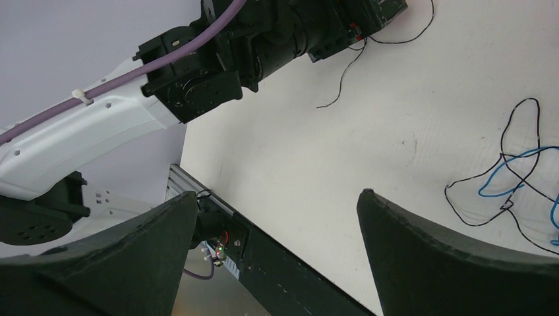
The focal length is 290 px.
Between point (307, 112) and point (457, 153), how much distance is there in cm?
23.8

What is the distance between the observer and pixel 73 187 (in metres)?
0.368

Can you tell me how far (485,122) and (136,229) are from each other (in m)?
0.352

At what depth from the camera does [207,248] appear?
2.188 ft

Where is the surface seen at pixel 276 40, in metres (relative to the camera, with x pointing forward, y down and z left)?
(0.281, -0.117, 0.000)

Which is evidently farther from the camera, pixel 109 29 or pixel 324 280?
pixel 109 29

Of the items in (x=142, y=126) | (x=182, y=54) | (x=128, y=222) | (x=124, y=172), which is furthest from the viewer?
(x=124, y=172)

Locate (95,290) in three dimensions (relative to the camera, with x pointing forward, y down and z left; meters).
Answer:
(0.067, 0.032, 0.043)

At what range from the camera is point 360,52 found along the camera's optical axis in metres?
0.418

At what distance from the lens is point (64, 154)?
270mm

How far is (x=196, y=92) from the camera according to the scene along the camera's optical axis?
0.874 feet

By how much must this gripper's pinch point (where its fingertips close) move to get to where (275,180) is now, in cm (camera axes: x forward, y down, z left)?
(38.8, 2.4, 0.0)

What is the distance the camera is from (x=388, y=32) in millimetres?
387

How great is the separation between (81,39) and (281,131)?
0.516 metres

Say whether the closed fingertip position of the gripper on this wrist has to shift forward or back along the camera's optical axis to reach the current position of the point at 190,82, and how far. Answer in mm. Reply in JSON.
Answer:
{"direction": "forward", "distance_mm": 111}

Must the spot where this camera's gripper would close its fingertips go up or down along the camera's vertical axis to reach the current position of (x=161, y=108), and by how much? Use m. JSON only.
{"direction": "up", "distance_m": 0.065}

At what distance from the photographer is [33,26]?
23.23 inches

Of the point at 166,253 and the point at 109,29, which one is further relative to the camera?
the point at 109,29

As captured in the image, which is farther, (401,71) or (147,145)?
(147,145)

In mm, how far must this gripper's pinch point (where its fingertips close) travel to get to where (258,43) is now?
178

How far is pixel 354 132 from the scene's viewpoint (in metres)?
0.421

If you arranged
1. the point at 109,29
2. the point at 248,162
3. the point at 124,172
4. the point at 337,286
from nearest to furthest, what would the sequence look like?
the point at 337,286 → the point at 248,162 → the point at 109,29 → the point at 124,172

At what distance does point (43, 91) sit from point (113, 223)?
42.6cm

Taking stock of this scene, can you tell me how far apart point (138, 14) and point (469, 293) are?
2.738ft

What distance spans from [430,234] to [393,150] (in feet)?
1.036

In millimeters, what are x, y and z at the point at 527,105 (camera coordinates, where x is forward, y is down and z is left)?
(280, -53, -252)

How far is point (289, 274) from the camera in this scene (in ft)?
1.650
